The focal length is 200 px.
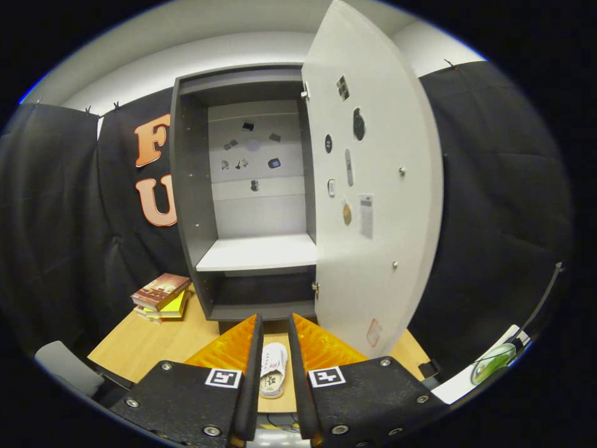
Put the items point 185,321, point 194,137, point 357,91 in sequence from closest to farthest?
1. point 357,91
2. point 194,137
3. point 185,321

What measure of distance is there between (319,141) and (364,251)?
0.25 m

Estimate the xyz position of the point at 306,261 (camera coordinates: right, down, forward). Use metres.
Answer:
(0.021, 0.106, 0.495)

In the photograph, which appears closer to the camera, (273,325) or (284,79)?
(284,79)

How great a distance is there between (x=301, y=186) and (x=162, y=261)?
0.84 m

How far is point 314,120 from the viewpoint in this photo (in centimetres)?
36.0

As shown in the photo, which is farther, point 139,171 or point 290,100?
point 139,171

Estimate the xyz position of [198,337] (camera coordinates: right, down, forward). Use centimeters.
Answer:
(-32.5, 43.7, 52.4)

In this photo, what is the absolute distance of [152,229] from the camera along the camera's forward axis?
85.6cm

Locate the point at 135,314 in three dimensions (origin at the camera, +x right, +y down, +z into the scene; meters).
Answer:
(-0.676, 0.438, 0.577)

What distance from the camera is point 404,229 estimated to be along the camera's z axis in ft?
0.52

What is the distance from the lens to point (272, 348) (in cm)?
46.0

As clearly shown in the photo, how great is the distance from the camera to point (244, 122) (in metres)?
0.64

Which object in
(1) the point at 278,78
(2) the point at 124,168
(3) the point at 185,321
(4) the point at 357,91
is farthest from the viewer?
(2) the point at 124,168

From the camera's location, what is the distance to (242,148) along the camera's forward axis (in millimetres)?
665

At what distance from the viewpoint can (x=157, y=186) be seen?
0.80 m

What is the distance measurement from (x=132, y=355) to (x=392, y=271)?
0.78 m

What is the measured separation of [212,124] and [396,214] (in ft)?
2.39

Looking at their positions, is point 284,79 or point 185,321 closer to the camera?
point 284,79

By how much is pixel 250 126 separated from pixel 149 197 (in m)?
0.64

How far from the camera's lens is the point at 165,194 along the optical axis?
81.4 cm

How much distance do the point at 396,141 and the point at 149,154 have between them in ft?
3.54

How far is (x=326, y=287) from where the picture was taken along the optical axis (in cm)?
41.9
